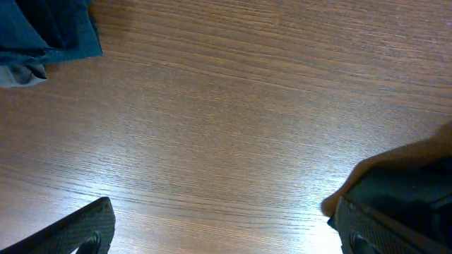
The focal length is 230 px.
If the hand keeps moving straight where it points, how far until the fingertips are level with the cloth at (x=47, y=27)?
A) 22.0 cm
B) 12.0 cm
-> B
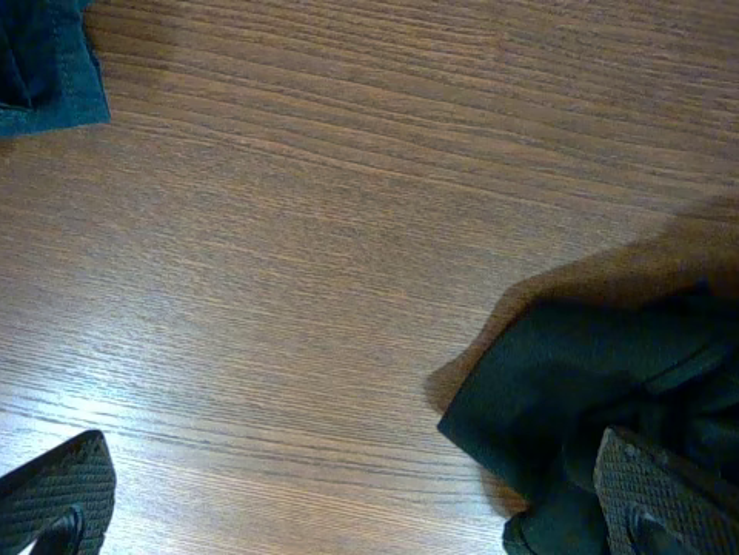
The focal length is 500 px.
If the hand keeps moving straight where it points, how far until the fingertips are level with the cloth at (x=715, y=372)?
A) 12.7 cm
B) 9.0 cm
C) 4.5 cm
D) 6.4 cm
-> B
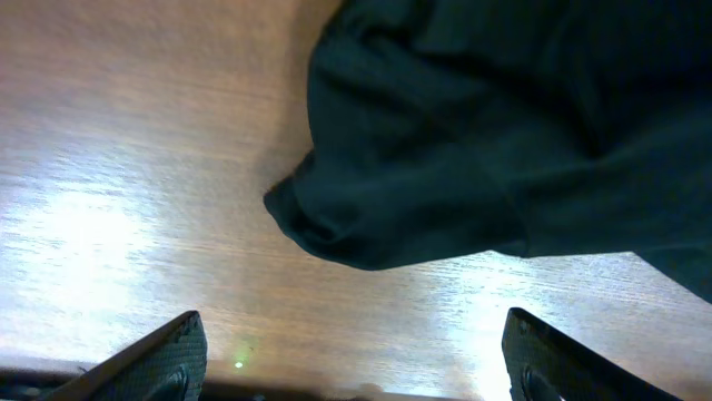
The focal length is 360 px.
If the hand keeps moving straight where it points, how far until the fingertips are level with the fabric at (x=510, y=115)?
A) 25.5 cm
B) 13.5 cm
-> B
